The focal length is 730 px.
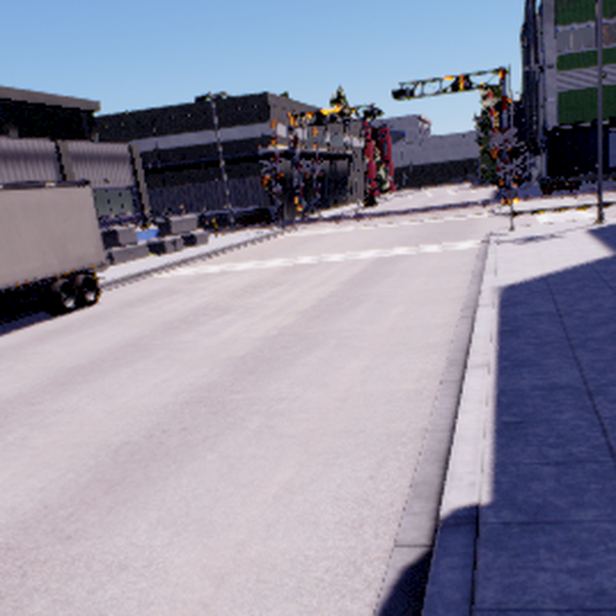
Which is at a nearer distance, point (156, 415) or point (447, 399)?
point (447, 399)

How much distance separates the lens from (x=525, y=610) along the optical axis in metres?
4.42

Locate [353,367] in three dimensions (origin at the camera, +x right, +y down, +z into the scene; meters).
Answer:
(0.83, 1.09, 12.62)

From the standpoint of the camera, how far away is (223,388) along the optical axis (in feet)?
40.6

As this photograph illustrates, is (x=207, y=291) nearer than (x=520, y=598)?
No

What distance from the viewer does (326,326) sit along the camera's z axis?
16.8 m

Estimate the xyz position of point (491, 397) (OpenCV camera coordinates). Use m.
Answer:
(2.33, 1.16, 9.03)

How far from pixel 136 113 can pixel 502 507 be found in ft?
228

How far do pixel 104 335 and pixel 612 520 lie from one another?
15.9m

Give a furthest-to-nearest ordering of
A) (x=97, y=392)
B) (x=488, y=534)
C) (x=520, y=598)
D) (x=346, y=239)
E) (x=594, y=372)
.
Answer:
(x=346, y=239) → (x=97, y=392) → (x=594, y=372) → (x=488, y=534) → (x=520, y=598)

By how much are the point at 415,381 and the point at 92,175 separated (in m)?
36.3

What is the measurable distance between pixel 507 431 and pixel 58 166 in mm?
37152

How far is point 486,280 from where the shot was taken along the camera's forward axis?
18676mm

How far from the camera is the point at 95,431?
426 inches

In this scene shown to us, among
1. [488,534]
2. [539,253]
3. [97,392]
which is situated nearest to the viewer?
[488,534]

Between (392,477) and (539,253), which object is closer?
(392,477)

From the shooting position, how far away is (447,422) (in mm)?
8887

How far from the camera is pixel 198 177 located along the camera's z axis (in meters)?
70.7

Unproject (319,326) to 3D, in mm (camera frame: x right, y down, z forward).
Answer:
(316, 519, 16882)

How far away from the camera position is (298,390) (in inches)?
456

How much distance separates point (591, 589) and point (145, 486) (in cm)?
532

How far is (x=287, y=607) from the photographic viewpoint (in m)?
5.35

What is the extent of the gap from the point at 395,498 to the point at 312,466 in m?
1.44
